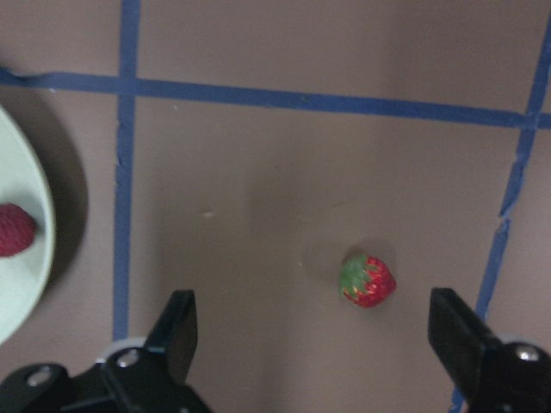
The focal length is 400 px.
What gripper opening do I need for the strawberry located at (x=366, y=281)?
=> ~32 mm
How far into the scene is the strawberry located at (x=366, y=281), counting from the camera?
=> ~239 mm
